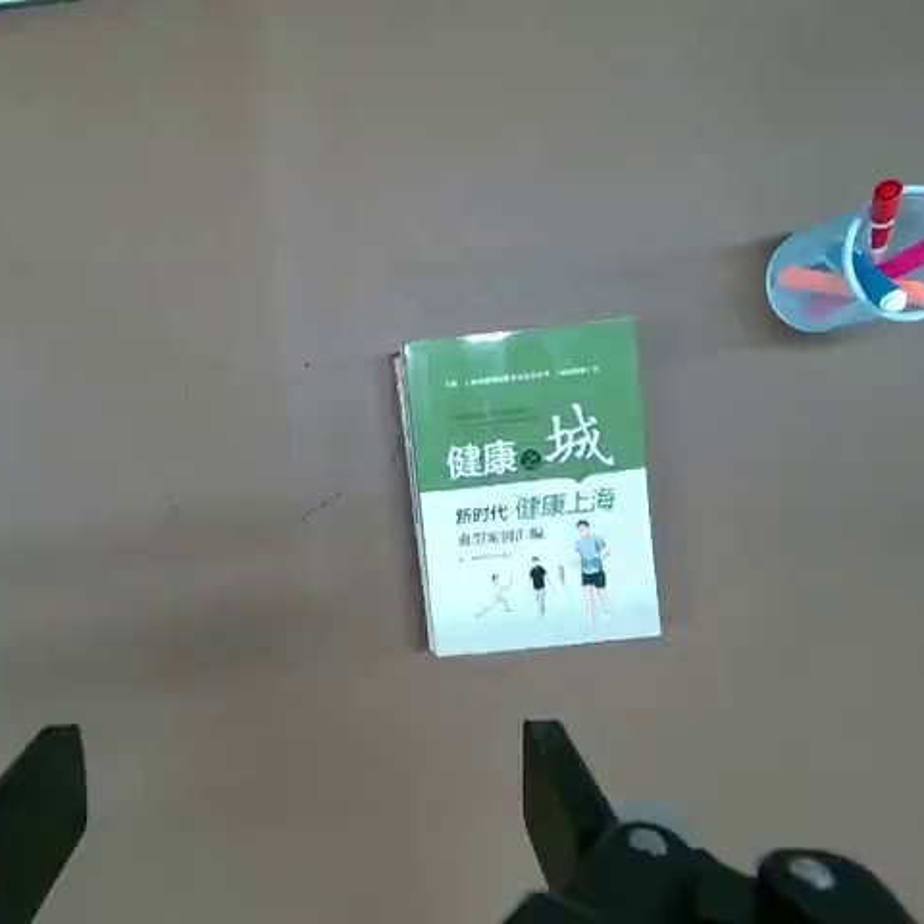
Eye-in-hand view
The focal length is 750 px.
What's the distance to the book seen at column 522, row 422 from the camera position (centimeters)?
55.5 centimeters
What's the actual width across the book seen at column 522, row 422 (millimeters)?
177 millimeters
